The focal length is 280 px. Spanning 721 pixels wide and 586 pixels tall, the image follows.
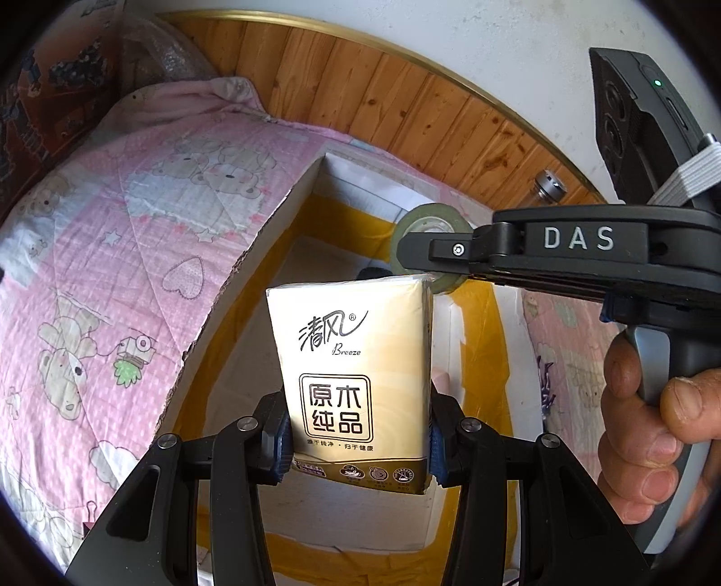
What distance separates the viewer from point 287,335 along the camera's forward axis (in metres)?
0.084

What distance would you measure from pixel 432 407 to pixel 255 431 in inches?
2.29

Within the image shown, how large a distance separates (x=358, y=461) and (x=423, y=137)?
58.1cm

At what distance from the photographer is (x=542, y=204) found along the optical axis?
1.427ft

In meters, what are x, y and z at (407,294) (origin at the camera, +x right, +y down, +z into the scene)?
(0.014, -0.001, 0.075)

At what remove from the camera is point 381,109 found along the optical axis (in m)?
0.452

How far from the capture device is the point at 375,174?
236 millimetres

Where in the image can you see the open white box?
(288,216)

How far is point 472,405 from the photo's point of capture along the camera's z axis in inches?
9.43

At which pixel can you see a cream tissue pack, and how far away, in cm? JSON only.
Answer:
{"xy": [349, 360], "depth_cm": 7.8}

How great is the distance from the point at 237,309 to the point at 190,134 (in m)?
0.417

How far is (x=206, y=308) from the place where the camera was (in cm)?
23.8

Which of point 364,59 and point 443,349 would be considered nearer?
point 443,349

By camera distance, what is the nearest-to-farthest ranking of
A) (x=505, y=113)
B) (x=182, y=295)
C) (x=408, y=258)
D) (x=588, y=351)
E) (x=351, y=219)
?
1. (x=408, y=258)
2. (x=182, y=295)
3. (x=351, y=219)
4. (x=505, y=113)
5. (x=588, y=351)

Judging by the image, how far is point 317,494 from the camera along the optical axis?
18.8 cm

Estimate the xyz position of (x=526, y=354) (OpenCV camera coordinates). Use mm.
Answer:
(143, 47, 201)

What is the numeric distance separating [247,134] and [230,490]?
20.86 inches

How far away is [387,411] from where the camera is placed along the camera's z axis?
0.250ft

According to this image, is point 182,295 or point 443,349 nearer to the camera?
point 182,295
